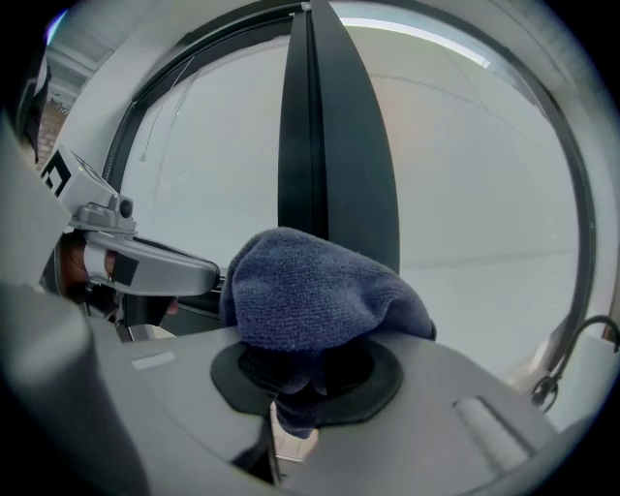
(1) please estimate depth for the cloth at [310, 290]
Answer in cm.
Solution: The cloth at [310, 290] sits about 6.6 cm away.
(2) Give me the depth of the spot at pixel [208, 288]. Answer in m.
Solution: I'd estimate 0.102 m.
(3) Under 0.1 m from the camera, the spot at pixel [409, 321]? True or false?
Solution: true
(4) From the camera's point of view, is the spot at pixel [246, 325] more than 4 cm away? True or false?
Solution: true
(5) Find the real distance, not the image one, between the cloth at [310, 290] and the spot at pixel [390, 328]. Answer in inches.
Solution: I get 2.1 in.
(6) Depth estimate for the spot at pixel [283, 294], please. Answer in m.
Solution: About 0.065 m from the camera.
